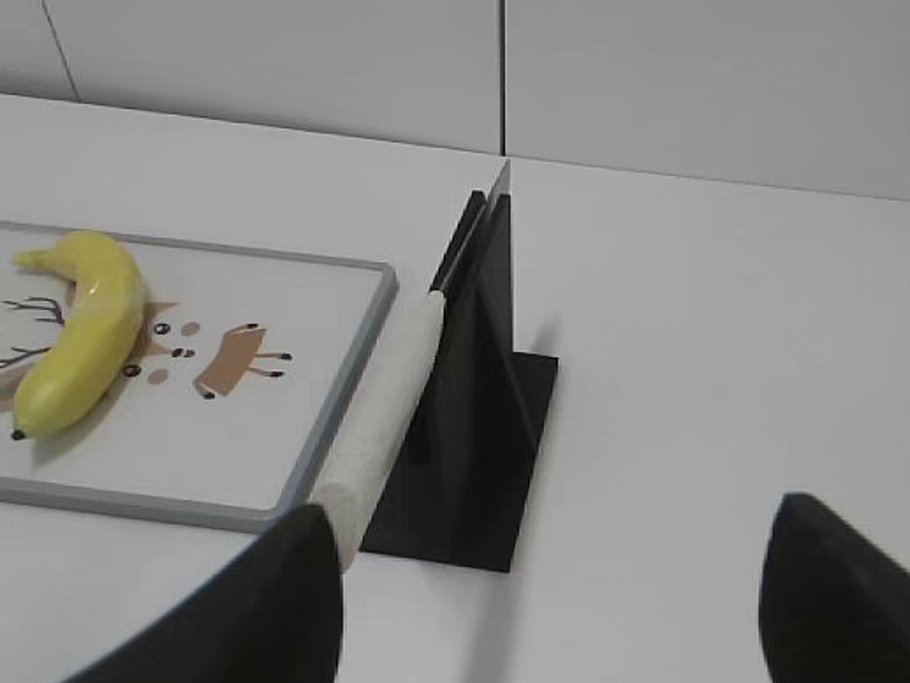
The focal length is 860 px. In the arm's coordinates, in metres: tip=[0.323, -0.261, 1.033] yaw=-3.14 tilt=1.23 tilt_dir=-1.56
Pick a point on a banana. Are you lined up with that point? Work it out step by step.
Banana: at (64, 386)
Spot straight below the gripper: below the picture
Offset right in the picture: about -0.263 m
Offset up in the picture: about 0.267 m
Picture right, in the arm's axes = (cos(yaw), sin(yaw)) = (cos(-3.14), sin(-3.14)) = (-1.000, -0.002)
Picture up, in the arm's axes = (-sin(yaw), cos(yaw)) = (0.002, -1.000)
Move = offset right * picture right + offset up * picture up = -0.263 * (-1.000, -0.002) + 0.267 * (0.002, -1.000) = (0.264, -0.266) m
New position = tip + move = (0.323, -0.261) + (0.264, -0.266) = (0.587, -0.527) m
Distance to move = sqrt(0.264^2 + (-0.266)^2) = 0.375 m
Lined up (within 0.02 m)? 0.375 >= 0.02, so no
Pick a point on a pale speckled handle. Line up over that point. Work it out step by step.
Pale speckled handle: at (384, 400)
Spot straight below the gripper: below the picture
Offset right in the picture: about -0.063 m
Offset up in the picture: about 0.149 m
Picture right, in the arm's axes = (cos(yaw), sin(yaw)) = (cos(-3.14), sin(-3.14)) = (-1.000, -0.002)
Picture up, in the arm's axes = (-sin(yaw), cos(yaw)) = (0.002, -1.000)
Move = offset right * picture right + offset up * picture up = -0.063 * (-1.000, -0.002) + 0.149 * (0.002, -1.000) = (0.063, -0.149) m
New position = tip + move = (0.323, -0.261) + (0.063, -0.149) = (0.386, -0.410) m
Distance to move = sqrt(0.063^2 + (-0.149)^2) = 0.162 m
Lined up to begin with (within 0.02 m)? 0.162 >= 0.02, so no
